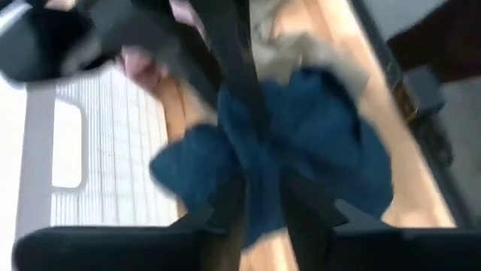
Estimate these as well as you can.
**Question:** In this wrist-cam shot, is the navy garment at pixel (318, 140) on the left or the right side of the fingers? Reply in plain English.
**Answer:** I'm going with right.

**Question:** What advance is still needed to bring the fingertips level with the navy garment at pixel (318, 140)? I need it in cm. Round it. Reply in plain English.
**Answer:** I'd say 3 cm.

